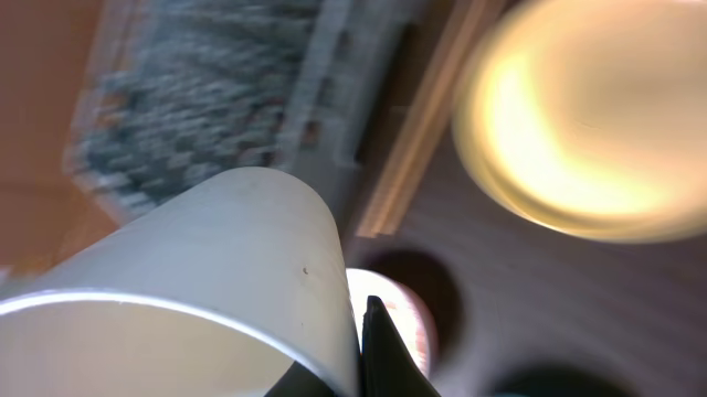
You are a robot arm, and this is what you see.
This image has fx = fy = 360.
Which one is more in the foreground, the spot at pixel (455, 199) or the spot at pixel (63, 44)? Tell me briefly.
The spot at pixel (455, 199).
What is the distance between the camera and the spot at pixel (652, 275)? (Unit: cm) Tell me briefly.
Around 22.8cm.
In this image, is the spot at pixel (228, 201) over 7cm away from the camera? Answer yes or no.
Yes.
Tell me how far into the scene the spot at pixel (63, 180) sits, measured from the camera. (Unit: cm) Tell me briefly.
Close to 76.7cm.
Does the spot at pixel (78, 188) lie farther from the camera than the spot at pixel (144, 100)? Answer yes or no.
Yes.
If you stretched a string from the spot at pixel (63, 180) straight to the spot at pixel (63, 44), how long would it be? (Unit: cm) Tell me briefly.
approx 27.9cm
